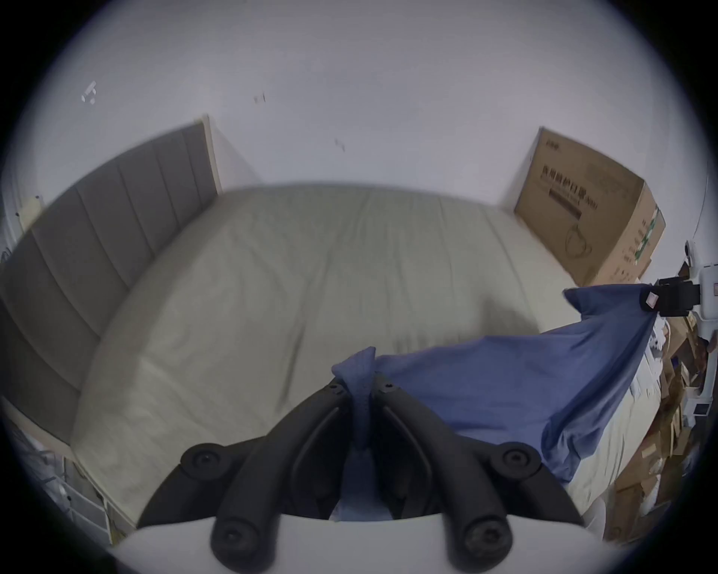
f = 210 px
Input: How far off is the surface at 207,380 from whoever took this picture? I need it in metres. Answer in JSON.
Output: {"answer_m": 0.263}
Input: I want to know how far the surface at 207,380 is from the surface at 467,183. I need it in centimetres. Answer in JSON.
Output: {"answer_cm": 113.7}
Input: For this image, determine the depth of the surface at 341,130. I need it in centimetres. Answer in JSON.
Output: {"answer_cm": 69.1}
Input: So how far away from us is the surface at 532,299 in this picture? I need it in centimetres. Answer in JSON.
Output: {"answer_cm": 43.6}
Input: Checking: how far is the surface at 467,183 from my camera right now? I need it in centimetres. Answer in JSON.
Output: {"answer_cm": 83.6}
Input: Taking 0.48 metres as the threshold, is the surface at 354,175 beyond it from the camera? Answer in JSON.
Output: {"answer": true}
